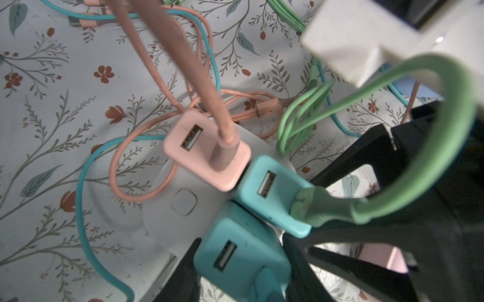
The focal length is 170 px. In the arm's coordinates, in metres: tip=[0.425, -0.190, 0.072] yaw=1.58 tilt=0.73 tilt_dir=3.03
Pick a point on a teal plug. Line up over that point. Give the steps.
Teal plug: at (268, 188)
Where the gripper would land: (240, 248)
Error right in the picture ≈ 0.013 m
Error up in the picture ≈ 0.031 m
Picture right, in the arm's axes = (cos(yaw), sin(yaw)) = (cos(1.58), sin(1.58)) = (-0.009, 1.000)
Picture up, in the arm's axes = (-sin(yaw), cos(yaw)) = (-1.000, -0.009)
Move = error right × picture right + error up × picture up = 0.013 × (-0.009, 1.000) + 0.031 × (-1.000, -0.009) = (-0.031, 0.013) m
Target = tip + move = (0.425, -0.190) + (-0.031, 0.013) = (0.394, -0.177) m
Distance to move = √((-0.031)² + 0.013²) = 0.034 m
Lined up already (within 0.02 m)? 0.034 ≥ 0.02, so no
